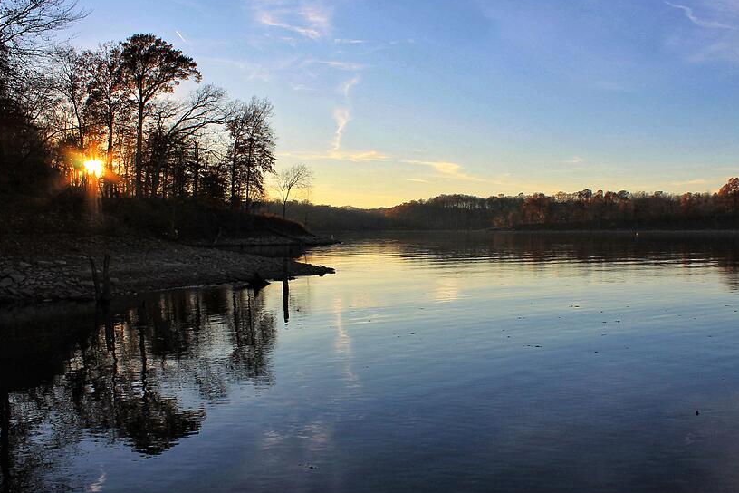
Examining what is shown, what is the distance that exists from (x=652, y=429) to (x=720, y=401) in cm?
263

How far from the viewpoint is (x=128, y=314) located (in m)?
25.3

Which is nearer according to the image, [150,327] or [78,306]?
[150,327]

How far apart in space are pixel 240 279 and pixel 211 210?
132 feet

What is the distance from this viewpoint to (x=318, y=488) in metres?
8.29

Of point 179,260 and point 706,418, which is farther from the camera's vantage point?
point 179,260

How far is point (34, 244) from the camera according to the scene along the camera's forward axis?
1294 inches

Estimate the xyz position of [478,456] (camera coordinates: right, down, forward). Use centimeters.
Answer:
(179, 344, 928)

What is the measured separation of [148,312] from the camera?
1011 inches

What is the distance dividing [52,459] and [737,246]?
3541 inches

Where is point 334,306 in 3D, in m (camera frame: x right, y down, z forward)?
(-1.69, 2.92, 27.37)

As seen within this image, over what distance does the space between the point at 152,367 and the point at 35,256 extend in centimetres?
2050

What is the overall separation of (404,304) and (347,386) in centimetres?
1465

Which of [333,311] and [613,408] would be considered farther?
[333,311]

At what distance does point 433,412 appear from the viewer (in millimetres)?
11520

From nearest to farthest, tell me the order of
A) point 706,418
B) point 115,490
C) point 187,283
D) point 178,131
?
point 115,490 → point 706,418 → point 187,283 → point 178,131

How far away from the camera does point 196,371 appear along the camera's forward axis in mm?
15268

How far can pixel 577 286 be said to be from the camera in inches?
1338

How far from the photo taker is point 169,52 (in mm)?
54424

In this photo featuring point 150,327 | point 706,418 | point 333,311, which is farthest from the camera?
point 333,311

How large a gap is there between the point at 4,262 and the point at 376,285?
20801mm

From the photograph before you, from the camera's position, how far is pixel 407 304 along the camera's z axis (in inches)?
1090

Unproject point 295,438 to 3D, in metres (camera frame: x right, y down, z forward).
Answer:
(-1.34, 3.48, 10.28)
